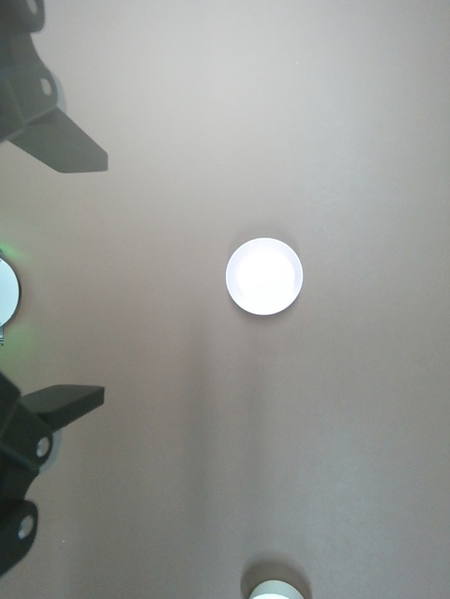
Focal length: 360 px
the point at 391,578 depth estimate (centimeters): 57
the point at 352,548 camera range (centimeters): 58
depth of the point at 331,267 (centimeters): 59
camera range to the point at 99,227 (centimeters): 66
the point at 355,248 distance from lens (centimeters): 58
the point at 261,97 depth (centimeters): 60
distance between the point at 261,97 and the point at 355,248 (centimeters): 30
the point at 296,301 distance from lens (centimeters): 60
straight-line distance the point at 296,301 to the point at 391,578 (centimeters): 46
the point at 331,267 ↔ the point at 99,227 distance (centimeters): 42
